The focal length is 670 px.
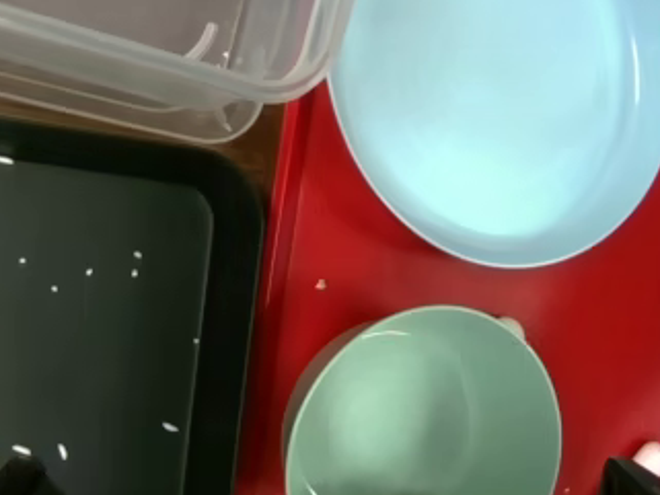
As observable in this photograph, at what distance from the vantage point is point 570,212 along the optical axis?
32.3 centimetres

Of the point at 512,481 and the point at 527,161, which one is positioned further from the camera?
the point at 527,161

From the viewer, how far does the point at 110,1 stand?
251 mm

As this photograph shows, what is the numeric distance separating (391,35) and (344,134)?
0.187 feet

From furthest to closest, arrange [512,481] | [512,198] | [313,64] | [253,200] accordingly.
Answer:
[512,198], [512,481], [253,200], [313,64]

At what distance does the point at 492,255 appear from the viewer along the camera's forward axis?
11.78 inches

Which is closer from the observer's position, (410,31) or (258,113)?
(258,113)

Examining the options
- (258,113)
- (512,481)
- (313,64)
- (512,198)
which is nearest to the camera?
(313,64)

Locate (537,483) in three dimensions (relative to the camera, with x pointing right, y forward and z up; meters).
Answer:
(0.087, 0.278, -0.099)

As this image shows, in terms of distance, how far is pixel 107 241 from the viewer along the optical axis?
25.6cm

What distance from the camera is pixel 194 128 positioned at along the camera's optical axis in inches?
10.27

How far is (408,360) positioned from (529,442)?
62 millimetres

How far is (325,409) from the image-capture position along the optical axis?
0.939 feet

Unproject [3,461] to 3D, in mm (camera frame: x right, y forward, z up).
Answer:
(-121, 245, -79)

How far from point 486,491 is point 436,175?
143 millimetres

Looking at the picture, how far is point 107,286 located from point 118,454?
0.067 meters

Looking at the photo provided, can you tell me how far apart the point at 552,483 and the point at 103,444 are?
0.181m

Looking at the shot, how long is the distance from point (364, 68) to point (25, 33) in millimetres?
162

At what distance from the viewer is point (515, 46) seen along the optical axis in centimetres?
31.2

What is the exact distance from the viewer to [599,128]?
0.330 m

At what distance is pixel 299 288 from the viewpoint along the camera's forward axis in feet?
0.927

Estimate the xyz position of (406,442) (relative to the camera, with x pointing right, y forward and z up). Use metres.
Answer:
(0.034, 0.300, -0.088)
